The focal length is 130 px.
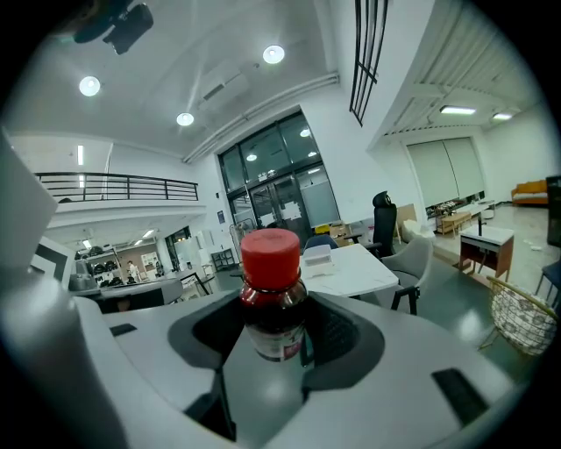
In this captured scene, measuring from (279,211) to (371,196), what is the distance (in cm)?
261.7

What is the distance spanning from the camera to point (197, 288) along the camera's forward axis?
216.8cm

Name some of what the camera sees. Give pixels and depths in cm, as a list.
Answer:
- small bottle (273, 302): 10.7 cm

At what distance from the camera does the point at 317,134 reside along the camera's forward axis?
3182 millimetres

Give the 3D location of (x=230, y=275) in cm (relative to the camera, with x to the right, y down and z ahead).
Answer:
(-46.1, 47.9, 123.0)

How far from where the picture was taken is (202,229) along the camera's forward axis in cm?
490.6

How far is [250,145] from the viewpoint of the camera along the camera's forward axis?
13.913ft

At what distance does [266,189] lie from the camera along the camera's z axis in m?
4.130

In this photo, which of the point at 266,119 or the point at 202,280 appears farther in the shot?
the point at 266,119

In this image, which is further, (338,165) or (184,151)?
(184,151)

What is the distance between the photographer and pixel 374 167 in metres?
2.789

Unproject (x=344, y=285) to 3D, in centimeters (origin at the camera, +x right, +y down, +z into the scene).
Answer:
(30.3, 26.2, 53.2)

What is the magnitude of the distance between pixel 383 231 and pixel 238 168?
4685mm

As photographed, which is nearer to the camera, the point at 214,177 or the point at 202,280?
the point at 202,280

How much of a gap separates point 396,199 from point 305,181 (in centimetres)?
253.3

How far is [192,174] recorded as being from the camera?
4.646m

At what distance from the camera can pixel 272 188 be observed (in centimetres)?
405.8

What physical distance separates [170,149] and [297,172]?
4702 mm
